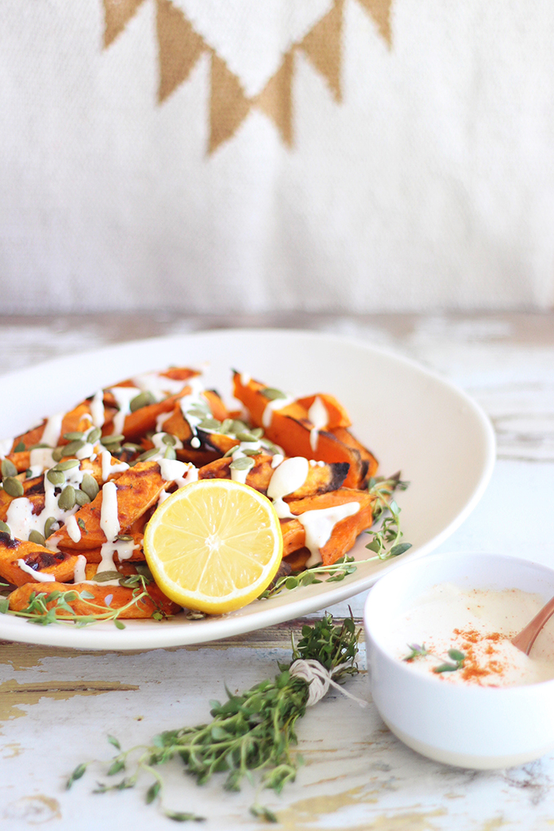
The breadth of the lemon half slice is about 6 cm.
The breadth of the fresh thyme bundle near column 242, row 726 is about 4 cm.
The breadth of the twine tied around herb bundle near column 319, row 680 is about 2 cm.
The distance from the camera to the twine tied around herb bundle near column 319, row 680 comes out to 48 cm.
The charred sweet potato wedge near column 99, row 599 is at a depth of 50 cm.
